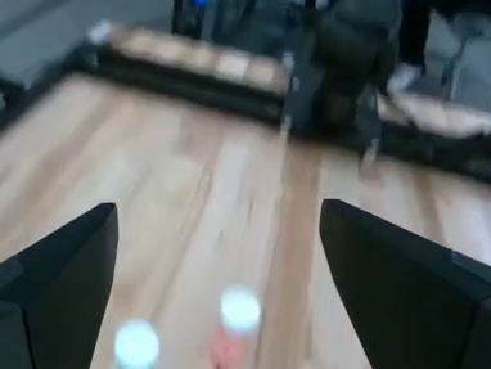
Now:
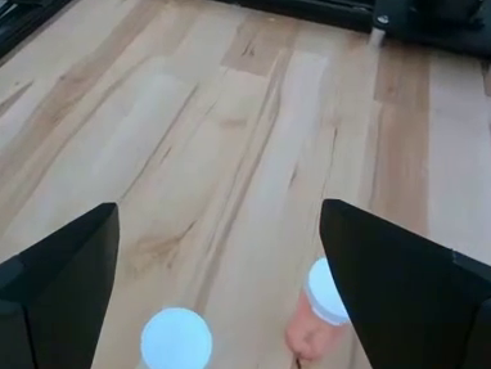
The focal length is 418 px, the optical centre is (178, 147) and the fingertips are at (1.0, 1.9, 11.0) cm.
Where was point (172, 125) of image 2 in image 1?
[131, 199]
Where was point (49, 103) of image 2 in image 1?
[31, 181]
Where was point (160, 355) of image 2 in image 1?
[131, 351]
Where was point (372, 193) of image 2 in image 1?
[273, 253]
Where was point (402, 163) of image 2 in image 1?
[297, 231]
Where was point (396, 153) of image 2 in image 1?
[293, 223]
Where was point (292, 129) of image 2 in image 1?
[219, 203]
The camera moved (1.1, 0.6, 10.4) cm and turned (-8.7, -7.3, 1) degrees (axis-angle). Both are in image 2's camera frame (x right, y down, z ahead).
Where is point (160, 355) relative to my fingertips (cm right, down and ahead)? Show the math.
Same point in image 1: (131, 351)
Lens distortion: small
With the camera's turn undone = (131, 351) rotated by (8.7, 7.3, -1) degrees = (189, 277)
Disparity in y = 277 - 355 = -78 px
Pixels from centre = 277 - 147 = 130 px
Depth = (focal length · move down - pixels from centre · move ahead) / disparity = (418 · 0.6 - 130 · 10.4) / (-78) = (250.8 - 1352) / (-78) = -1101.2 / (-78) = 14.1 cm
Right of the camera = (x - centre x) · depth / focal length = (160 - 178) · 14.1 / 418 = -0.6 cm
Down from the camera = (y - centre y) · depth / focal length = (355 - 147) · 14.1 / 418 = 7.0 cm
From the fingertips = (right, down, depth) - fingertips = (-0.6, 7.0, 14.1) - (1.0, 1.9, 11.0) = (-1.6, 5.1, 3.1) cm
Between the fingers? no
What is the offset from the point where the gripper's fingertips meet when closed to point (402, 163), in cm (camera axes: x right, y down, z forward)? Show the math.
Same point in image 1: (297, 231)
Lens distortion: small
With the camera's turn undone = (297, 231) rotated by (8.7, 7.3, -1) degrees = (355, 166)
Disparity in x = 355 - 402 = -47 px
Pixels from centre = 355 - 178 = 177 px
Depth = (focal length · move right - pixels from centre · move ahead) / disparity = (418 · 1.1 - 177 · 10.4) / (-47) = (459.8 - 1840.8) / (-47) = -1381 / (-47) = 29.4 cm
Right of the camera ≈ 15.9 cm
Down from the camera ≈ 1.2 cm
From the fingertips = (right, down, depth) - fingertips = (15.9, 1.2, 29.4) - (1.0, 1.9, 11.0) = (14.9, -0.7, 18.4) cm
Between the fingers? no
